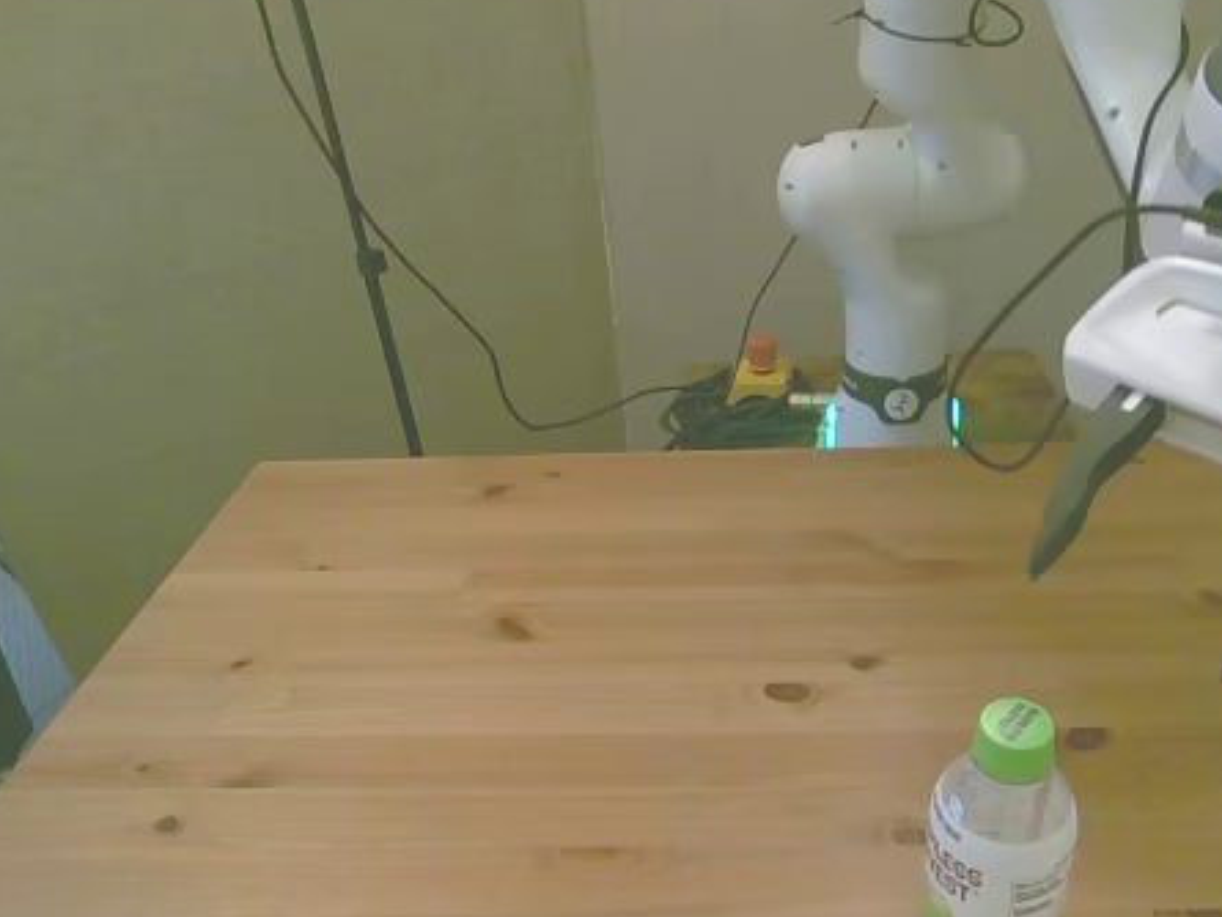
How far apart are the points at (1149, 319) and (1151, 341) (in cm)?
1.5
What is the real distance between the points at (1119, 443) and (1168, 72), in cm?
32.2
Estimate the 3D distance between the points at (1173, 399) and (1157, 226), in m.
0.16
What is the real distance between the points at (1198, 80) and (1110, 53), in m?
0.16
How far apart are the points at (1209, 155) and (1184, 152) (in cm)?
1.9
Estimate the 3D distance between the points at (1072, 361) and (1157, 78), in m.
0.27
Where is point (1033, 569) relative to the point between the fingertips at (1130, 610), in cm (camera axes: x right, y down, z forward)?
-3.0, -1.5, 3.1
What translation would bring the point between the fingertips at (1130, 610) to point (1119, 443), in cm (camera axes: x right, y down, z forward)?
0.9, -7.0, 3.7
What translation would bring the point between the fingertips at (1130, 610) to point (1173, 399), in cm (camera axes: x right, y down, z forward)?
3.3, -8.9, 3.8
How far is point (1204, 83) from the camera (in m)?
0.51
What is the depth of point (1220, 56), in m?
0.51
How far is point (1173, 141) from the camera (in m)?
0.55
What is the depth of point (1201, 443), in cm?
48.1
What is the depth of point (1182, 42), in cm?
65.9
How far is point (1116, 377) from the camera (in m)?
0.48
